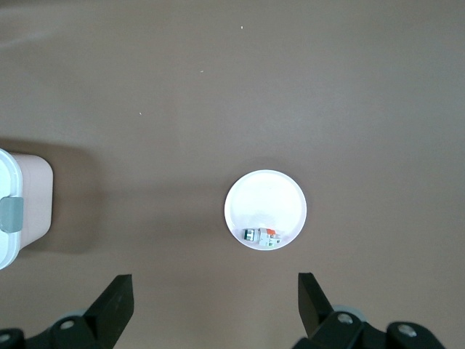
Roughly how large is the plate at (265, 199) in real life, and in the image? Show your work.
Real size: about 18.4 cm
Edge pixels: (224, 210), (306, 210)
Apparent size = 306 - 224 = 82 px
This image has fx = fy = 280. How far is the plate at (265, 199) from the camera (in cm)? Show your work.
Distance = focal length * real size / apparent size = 280 * 18.4 / 82 = 62.8 cm
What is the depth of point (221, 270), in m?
0.67
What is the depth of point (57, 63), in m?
0.63
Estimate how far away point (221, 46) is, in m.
0.62
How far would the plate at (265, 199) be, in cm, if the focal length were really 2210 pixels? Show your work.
Distance = focal length * real size / apparent size = 2210 * 18.4 / 82 = 495.9 cm
